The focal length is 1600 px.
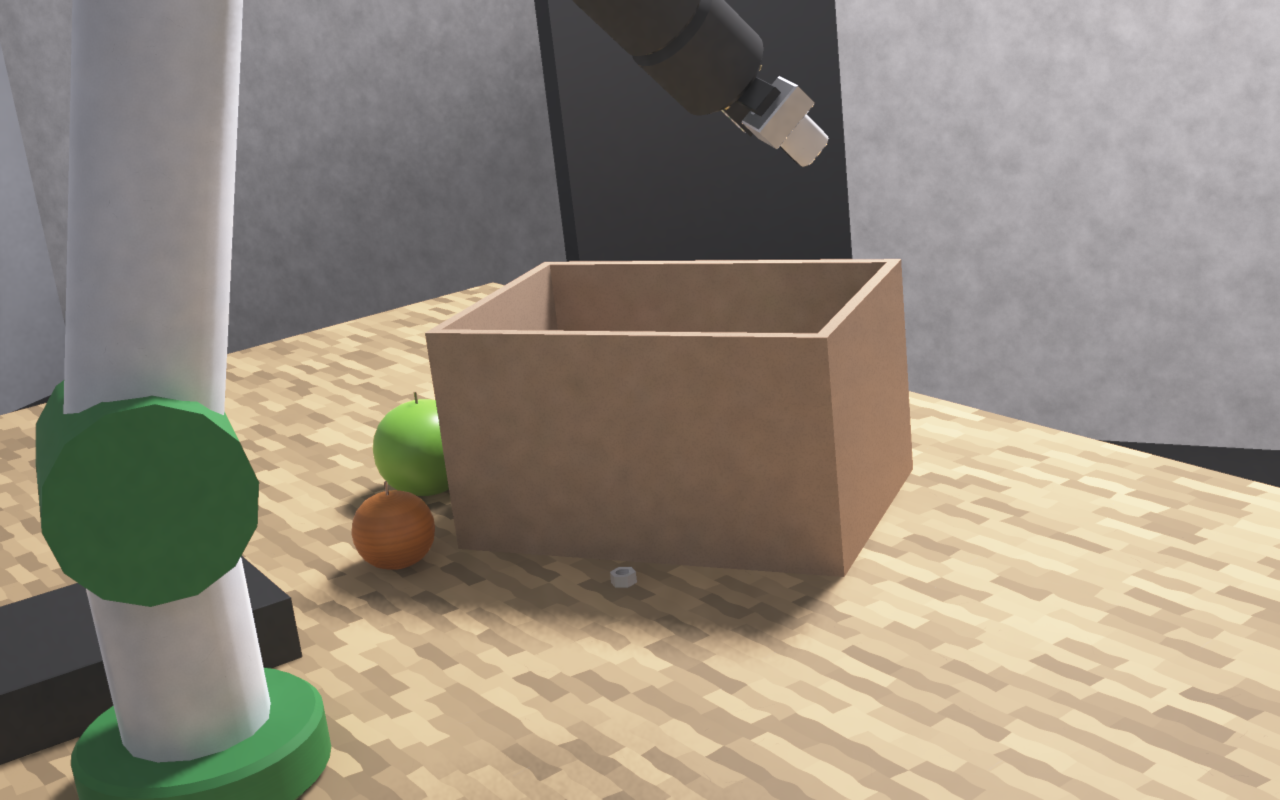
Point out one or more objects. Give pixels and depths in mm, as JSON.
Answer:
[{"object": "nut", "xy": [623, 577], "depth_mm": 1107}]

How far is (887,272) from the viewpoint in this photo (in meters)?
1.175

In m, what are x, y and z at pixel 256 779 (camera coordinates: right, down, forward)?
(-0.207, 0.205, 0.864)

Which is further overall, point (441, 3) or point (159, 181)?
point (441, 3)

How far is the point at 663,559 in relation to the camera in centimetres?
113.9

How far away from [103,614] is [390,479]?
1.470ft

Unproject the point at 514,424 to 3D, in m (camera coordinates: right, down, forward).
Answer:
(-0.090, 0.018, 1.150)

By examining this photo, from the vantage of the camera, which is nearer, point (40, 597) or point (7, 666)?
point (7, 666)

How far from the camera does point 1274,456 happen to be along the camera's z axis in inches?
127.78

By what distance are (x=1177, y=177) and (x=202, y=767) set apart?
2.736m

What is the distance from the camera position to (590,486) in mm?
1142

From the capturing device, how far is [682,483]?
3.650 feet

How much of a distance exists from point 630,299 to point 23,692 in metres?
0.556

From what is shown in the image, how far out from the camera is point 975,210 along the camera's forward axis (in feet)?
11.111

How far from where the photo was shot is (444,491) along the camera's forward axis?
1316 mm

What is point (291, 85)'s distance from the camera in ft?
13.302

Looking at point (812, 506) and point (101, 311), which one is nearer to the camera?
point (101, 311)

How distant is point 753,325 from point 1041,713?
0.457 m
